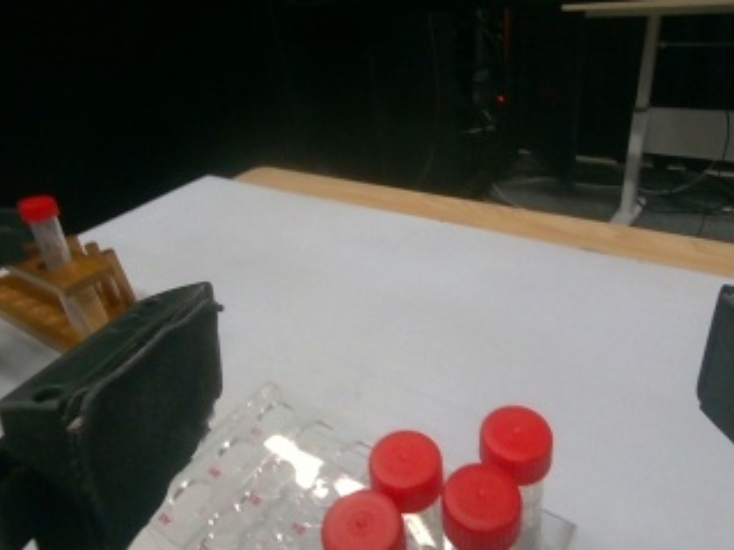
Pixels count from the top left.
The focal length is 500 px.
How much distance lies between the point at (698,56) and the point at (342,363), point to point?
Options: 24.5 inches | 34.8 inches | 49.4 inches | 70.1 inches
70.1 inches

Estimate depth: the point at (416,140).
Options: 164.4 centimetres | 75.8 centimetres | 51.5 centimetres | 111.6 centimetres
164.4 centimetres

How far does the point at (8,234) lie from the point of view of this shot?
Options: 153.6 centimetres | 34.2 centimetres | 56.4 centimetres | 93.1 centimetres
34.2 centimetres

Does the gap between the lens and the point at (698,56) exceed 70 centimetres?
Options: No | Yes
Yes

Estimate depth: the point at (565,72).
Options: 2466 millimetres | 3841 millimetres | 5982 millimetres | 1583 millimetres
1583 millimetres

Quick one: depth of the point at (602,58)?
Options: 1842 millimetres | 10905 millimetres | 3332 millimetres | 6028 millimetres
1842 millimetres

